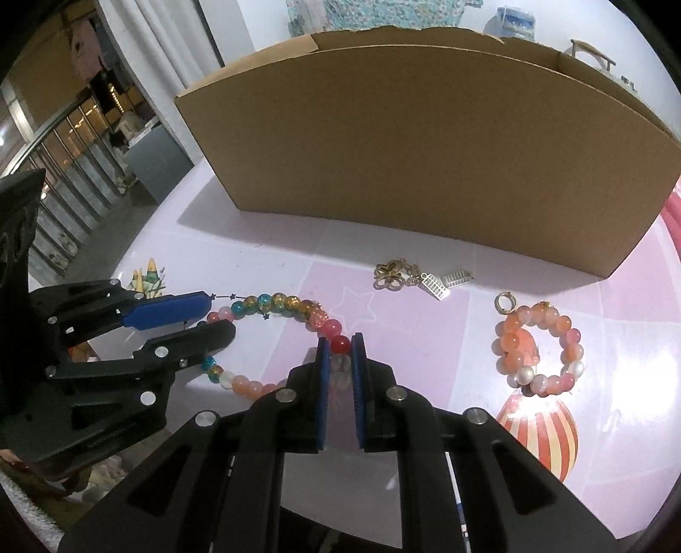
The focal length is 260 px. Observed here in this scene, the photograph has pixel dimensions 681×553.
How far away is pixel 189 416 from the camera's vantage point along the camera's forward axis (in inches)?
4.77

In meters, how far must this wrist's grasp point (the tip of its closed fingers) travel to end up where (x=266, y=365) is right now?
0.04

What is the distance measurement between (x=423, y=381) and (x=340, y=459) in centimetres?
5.4

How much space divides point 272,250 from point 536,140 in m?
0.17

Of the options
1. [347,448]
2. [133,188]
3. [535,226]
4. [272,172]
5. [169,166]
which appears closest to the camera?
[347,448]

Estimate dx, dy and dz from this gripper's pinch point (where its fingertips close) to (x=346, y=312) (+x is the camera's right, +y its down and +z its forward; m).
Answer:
(0.004, -0.020, 0.011)

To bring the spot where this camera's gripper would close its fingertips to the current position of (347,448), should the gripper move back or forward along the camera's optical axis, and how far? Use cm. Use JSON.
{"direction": "back", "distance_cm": 2.6}

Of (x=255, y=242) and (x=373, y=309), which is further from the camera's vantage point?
(x=255, y=242)

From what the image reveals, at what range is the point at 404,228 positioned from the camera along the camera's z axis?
16.3 cm

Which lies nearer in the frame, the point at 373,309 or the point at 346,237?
the point at 373,309

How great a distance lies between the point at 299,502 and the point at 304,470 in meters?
0.02

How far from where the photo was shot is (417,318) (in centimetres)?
13.1

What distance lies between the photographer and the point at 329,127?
124 mm

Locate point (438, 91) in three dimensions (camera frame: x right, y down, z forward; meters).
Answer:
(0.045, -0.086, 0.088)

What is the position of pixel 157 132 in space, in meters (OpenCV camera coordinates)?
(-0.912, -0.758, 0.924)

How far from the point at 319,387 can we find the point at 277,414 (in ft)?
0.06

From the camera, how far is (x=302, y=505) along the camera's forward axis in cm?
8.9

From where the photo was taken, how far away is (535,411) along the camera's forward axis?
8.9 cm

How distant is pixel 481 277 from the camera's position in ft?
0.44

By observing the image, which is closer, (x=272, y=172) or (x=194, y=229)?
(x=272, y=172)

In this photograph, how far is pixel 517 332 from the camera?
11.3 cm

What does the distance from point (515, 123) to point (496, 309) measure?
3.81 inches

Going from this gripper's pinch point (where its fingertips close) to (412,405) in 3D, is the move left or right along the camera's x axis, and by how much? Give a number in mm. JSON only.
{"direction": "right", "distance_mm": 20}

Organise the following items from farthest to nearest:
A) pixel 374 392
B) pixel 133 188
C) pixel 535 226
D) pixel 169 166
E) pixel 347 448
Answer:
pixel 133 188
pixel 169 166
pixel 535 226
pixel 347 448
pixel 374 392

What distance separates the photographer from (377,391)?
75mm

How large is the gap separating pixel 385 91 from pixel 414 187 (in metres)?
0.06

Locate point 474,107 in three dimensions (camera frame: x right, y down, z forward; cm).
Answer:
(6.2, -7.9, 8.7)
